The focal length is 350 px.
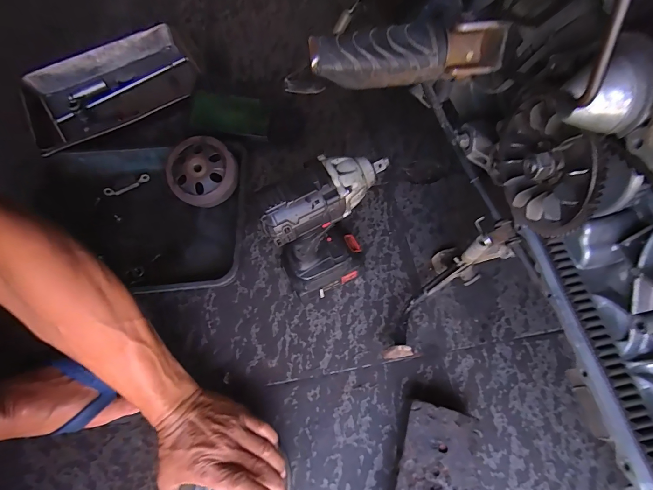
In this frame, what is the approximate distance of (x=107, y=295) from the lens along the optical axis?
0.340 m

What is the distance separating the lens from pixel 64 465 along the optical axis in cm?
46.5

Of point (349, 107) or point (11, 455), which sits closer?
point (11, 455)

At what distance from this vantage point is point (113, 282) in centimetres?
34.7

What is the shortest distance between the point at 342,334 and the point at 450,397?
169mm

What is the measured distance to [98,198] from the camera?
638mm

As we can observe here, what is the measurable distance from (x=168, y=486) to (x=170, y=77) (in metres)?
0.748

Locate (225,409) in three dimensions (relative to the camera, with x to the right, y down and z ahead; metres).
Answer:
(-0.119, 0.194, 0.417)

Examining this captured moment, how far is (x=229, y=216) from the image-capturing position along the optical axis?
0.614 m

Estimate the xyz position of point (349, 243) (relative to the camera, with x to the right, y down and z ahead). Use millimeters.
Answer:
(35, -2, 529)

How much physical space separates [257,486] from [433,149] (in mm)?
578

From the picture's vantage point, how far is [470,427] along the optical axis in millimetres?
431

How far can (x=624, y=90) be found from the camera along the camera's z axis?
20.3 centimetres

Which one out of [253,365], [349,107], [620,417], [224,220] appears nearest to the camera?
[620,417]

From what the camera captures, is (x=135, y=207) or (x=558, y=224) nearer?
(x=558, y=224)

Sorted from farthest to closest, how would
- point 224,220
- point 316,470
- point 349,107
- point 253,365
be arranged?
1. point 349,107
2. point 224,220
3. point 253,365
4. point 316,470

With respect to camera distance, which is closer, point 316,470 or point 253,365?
point 316,470

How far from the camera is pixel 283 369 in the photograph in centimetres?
50.8

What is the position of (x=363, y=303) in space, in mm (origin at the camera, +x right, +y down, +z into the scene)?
(56, 89, 544)

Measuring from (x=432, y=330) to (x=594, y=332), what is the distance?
0.248 m

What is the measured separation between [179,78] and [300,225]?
63.7 cm

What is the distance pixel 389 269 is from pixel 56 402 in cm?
48.0

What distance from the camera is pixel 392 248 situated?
580mm
